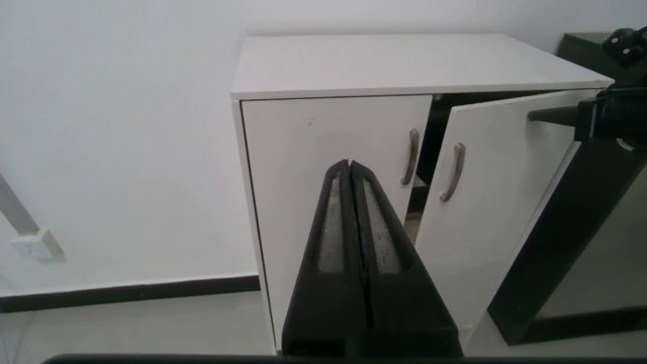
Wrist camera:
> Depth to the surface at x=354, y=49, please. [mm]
approximately 561 millimeters
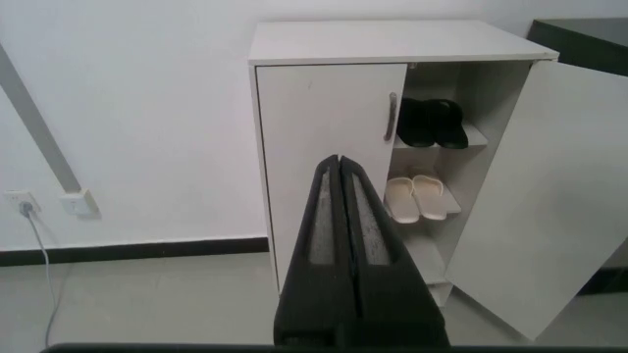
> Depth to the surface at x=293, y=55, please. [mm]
approximately 507 millimeters
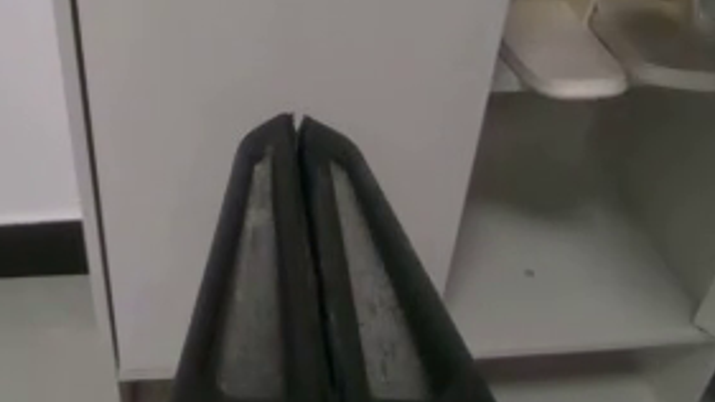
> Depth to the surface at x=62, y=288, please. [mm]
approximately 892 millimeters
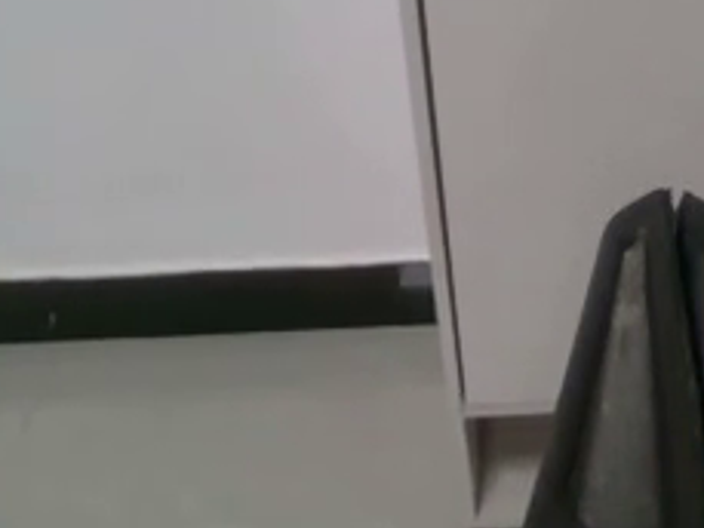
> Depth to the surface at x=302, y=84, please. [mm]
approximately 909 millimeters
